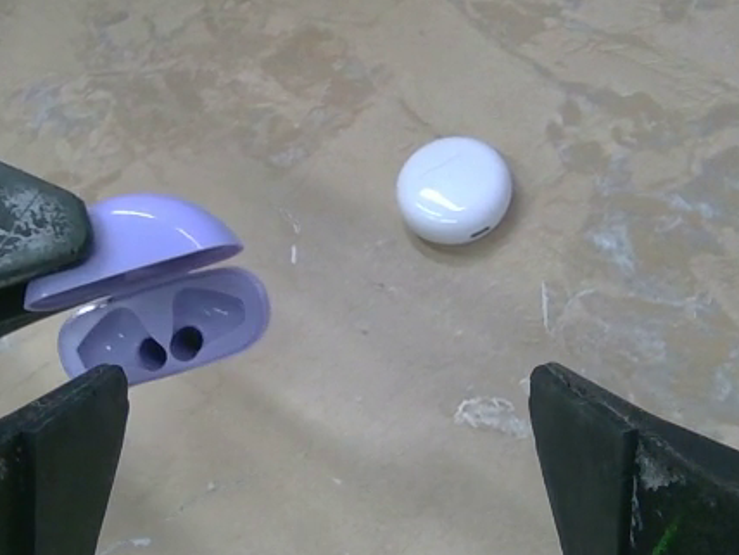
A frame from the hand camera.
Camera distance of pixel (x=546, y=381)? 5.6 in
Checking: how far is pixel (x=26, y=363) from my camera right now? 12.6 in
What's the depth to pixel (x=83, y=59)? 16.2 in
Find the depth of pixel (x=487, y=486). 9.9 in
